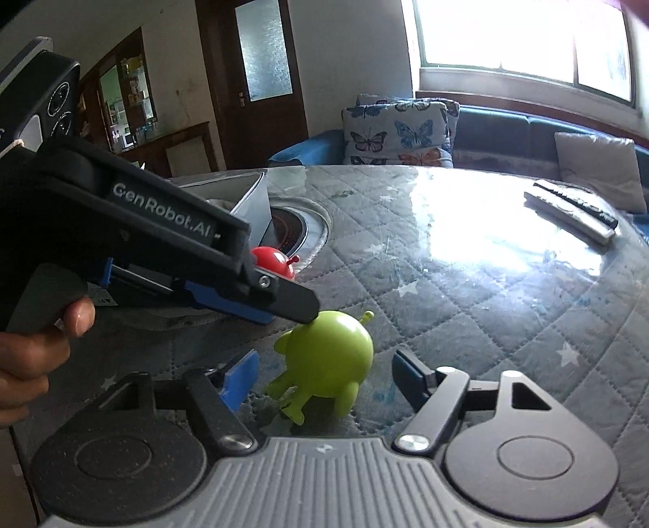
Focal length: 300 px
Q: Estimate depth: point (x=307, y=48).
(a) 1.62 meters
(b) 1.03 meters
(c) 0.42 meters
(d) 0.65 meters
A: a
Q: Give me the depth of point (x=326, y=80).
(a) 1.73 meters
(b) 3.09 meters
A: a
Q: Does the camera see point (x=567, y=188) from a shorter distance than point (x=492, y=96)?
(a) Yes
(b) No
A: a
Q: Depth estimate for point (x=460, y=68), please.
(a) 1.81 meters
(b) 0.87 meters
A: a
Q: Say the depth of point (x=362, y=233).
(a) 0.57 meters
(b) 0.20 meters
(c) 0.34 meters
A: c
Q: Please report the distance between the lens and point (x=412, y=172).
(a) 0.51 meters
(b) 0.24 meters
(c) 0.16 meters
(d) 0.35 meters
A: a
